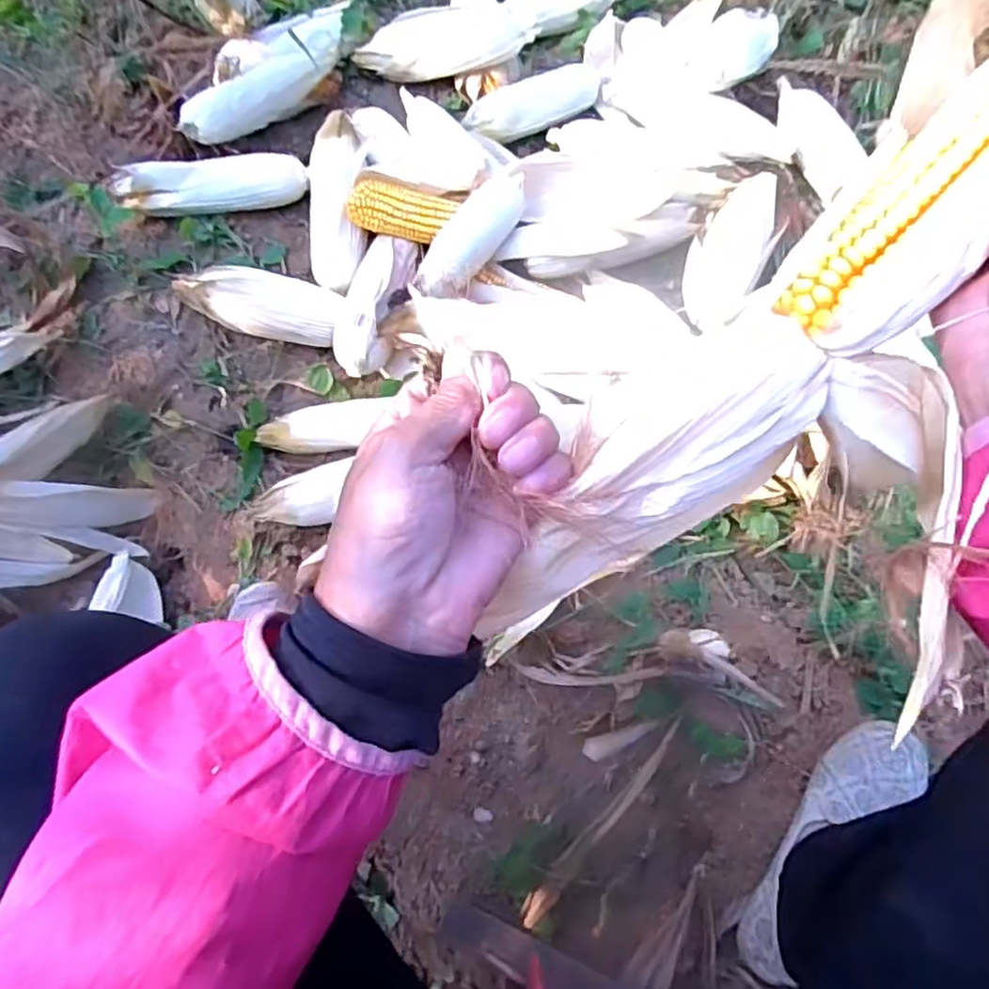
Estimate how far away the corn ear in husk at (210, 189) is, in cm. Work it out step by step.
Endpoints: (113, 192), (308, 176)
True size ~ 23.7 cm
Size in pixels = sqrt((308 - 113)**2 + (192 - 176)**2) = 196 px
Focal length ~ 680 px
Distance from the camera = focal length * true size / size in pixels = 680 * 23.7 / 196 = 82.2 cm
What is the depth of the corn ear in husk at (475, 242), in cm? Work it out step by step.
Endpoints: (524, 174), (422, 295)
True size ~ 17.4 cm
Size in pixels = sqrt((524 - 422)**2 + (295 - 174)**2) = 158 px
Distance from the camera = focal length * true size / size in pixels = 680 * 17.4 / 158 = 74.9 cm
